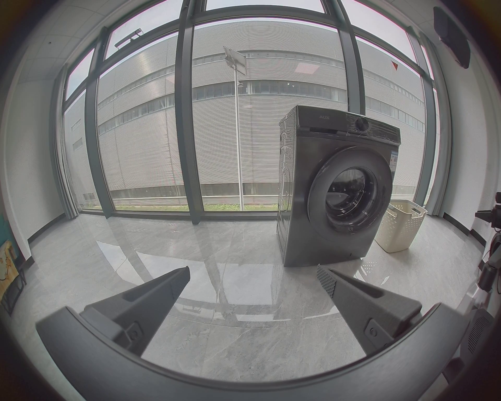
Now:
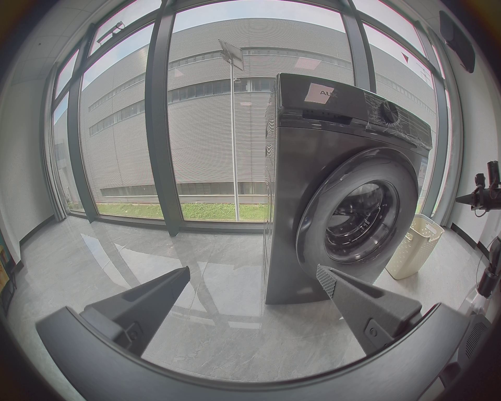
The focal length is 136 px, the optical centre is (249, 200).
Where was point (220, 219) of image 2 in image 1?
[237, 208]
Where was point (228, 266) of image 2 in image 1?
[249, 244]
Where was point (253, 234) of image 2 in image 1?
[267, 220]
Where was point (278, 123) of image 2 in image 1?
[296, 135]
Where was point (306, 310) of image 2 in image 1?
[315, 271]
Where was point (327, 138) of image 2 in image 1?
[323, 142]
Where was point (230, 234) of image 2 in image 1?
[246, 221]
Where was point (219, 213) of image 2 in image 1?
[236, 203]
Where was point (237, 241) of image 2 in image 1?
[253, 226]
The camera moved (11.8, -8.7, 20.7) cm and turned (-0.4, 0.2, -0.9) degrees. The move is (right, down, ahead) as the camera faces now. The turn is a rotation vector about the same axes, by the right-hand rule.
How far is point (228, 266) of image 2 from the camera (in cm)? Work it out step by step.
Match in image 1: (249, 244)
Lens distortion: too large to triangulate
Depth by eye: about 76.2 cm
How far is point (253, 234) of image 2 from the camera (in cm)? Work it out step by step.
Match in image 1: (267, 220)
Lens distortion: small
Without the rotation = (267, 220) rotated by (0.4, -0.2, 0.9) degrees = (266, 219)
Parallax in y = 219 - 234 = -15 px
Pixels from centre = 219 - 200 = 19 px
Depth = (focal length * move down - pixels from centre * move ahead) / parallax = (136 * (-8.7) - 19 * 20.7) / (-15) = (-1183.2 - 393.3) / (-15) = -1576.5 / (-15) = 105.1 cm
